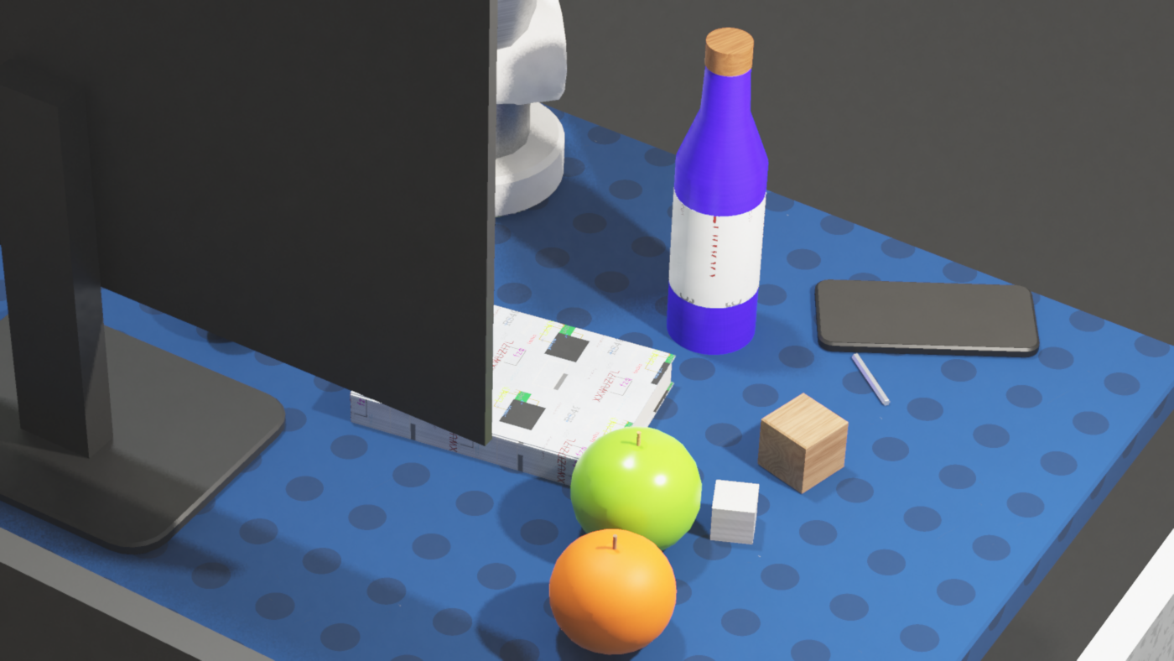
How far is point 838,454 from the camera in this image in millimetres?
2055

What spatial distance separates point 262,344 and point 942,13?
1970 millimetres

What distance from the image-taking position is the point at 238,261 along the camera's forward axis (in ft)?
6.24

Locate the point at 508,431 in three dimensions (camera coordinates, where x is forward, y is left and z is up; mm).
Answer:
(2050, 50, -64)

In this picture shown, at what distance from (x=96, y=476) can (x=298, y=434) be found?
0.14 m

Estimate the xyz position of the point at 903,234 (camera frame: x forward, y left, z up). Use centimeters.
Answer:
(342.6, -33.7, 10.2)

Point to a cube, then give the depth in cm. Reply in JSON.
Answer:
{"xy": [734, 512], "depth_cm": 199.5}

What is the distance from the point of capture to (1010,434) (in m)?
2.10

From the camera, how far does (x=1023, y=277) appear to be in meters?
3.37

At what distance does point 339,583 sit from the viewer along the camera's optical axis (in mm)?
1971

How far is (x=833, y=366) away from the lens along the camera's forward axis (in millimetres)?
2149

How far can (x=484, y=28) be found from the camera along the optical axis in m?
1.70

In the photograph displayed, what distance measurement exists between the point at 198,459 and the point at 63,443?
8.7cm

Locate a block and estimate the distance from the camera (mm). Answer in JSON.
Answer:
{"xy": [802, 443], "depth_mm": 2026}

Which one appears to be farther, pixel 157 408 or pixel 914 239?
pixel 914 239

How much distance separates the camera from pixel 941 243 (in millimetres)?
3415

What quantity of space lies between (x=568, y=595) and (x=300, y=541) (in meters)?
0.20

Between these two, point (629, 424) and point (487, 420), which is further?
point (629, 424)

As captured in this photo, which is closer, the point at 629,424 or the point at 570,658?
the point at 570,658
